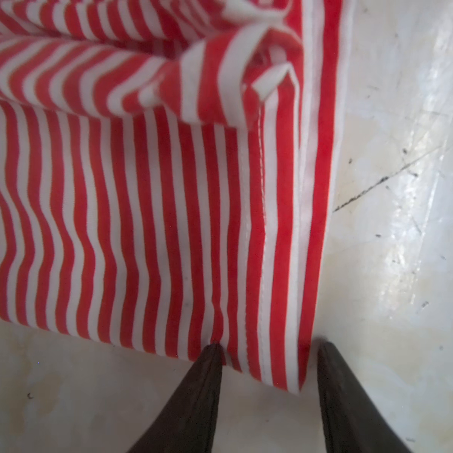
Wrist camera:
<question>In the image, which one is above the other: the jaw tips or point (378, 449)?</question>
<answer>the jaw tips</answer>
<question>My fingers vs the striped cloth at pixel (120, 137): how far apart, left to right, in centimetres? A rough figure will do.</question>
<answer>5 centimetres to the left</answer>
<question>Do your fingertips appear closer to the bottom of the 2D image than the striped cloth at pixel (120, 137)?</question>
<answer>yes</answer>
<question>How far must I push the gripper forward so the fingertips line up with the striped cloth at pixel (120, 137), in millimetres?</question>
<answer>around 31 millimetres</answer>
